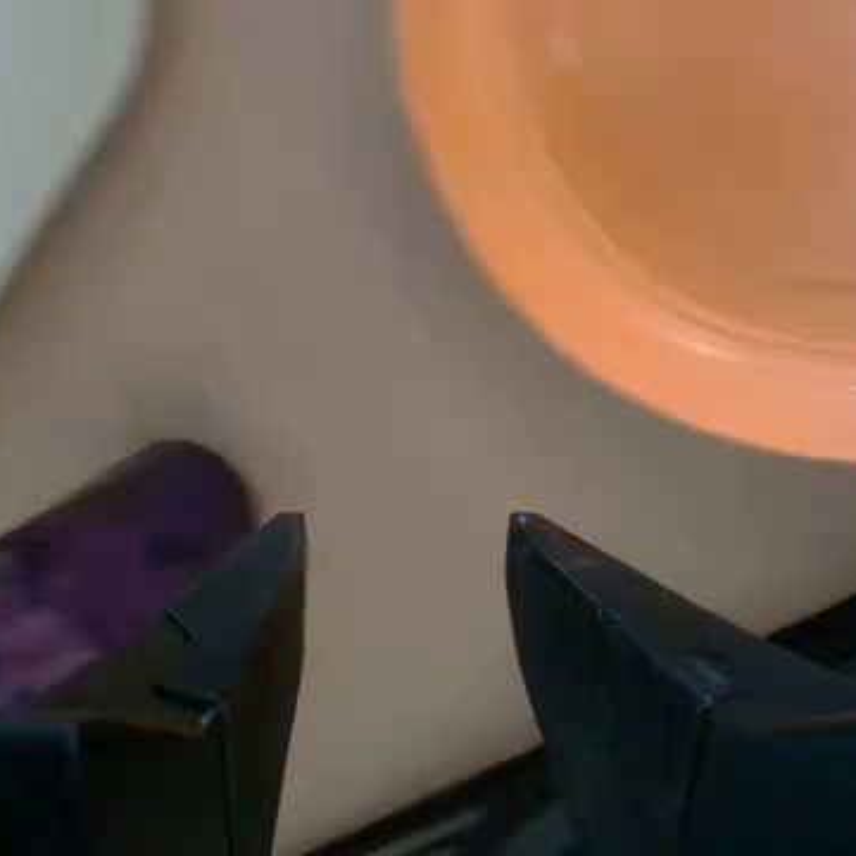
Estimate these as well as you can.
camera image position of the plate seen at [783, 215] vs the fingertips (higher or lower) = higher
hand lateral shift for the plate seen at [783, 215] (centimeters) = 12.1 right
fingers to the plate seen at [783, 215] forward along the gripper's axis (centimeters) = 14.7
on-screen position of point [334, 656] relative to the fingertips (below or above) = below
